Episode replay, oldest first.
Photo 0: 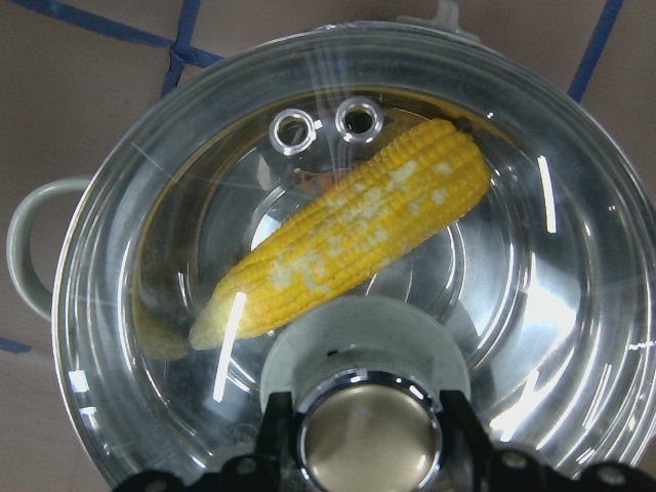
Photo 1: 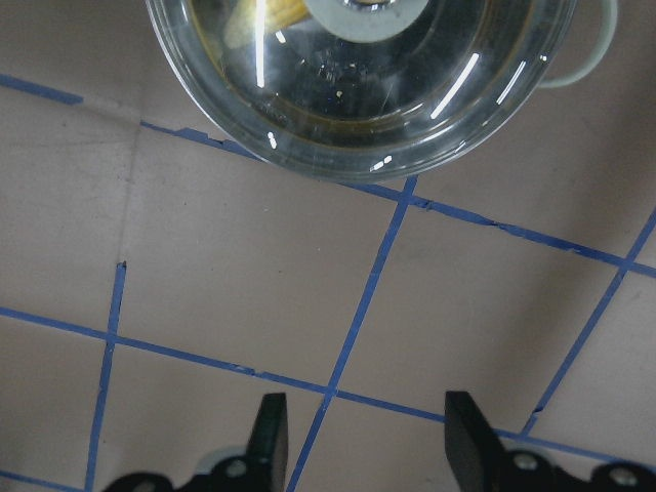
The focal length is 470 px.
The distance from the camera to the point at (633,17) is 39.0cm.
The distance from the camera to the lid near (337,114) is 38.0cm.
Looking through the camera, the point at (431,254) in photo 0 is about 29.0cm away.
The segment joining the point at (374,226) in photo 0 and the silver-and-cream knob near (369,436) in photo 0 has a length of 10.7cm.
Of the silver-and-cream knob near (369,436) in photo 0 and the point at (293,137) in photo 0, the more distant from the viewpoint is the point at (293,137) in photo 0.
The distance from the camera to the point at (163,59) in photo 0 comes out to 29.3cm.
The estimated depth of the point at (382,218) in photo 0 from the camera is 22.2cm.
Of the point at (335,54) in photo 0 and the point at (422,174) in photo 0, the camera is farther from the point at (422,174) in photo 0.
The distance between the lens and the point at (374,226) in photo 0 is 22.3cm.
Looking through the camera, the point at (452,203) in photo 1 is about 45.1cm away.
